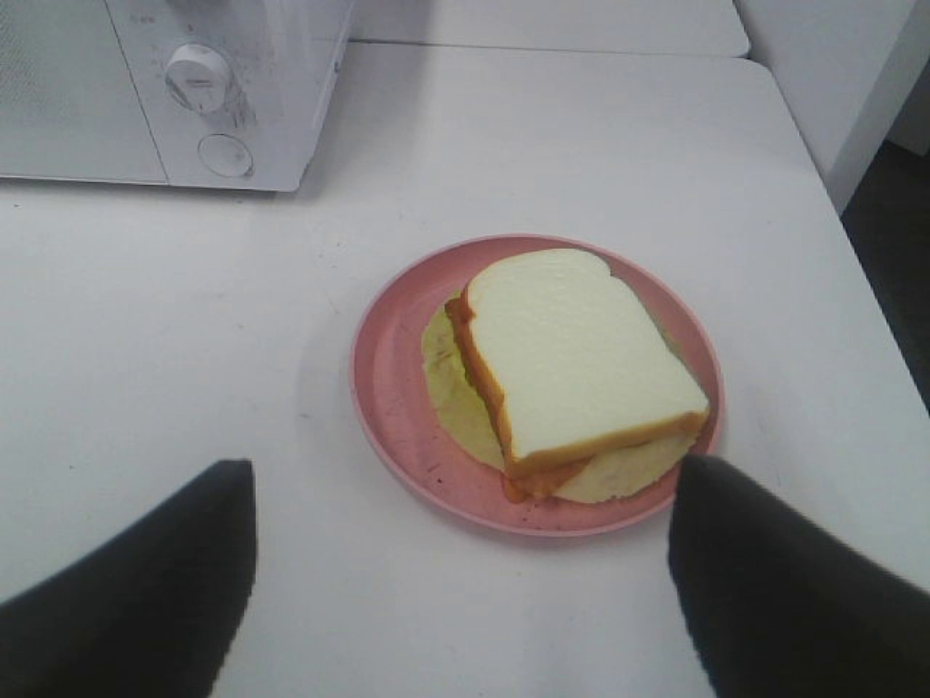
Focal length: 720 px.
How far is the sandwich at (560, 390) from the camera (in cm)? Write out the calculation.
Real span ≈ 14.6 cm
Endpoints: (476, 274), (634, 491)
Span in pixels = sqrt((634 - 476)^2 + (491 - 274)^2) = 268 px
Distance = focal length * real span / span in pixels = 720 * 14.6 / 268 = 39.2 cm
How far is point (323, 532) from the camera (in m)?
0.369
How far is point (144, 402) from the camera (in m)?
0.420
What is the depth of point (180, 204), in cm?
53.7
